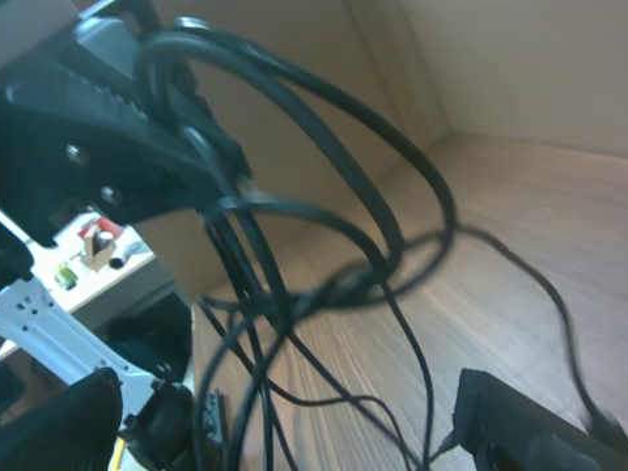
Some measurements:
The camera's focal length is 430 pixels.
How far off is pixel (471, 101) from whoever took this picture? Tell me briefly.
It's about 95.0 centimeters away.
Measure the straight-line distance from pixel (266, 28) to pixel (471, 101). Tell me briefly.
About 48.1 centimeters apart.
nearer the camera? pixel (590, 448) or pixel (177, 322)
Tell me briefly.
Pixel (590, 448) is closer to the camera.
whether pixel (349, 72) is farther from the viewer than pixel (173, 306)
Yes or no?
No.
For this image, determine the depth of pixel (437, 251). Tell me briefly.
Approximately 71.8 centimeters.
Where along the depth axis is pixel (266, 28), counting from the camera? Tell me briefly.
About 92.5 centimeters from the camera.
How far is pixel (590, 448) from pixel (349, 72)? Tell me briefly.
Best guess: 101.9 centimeters.
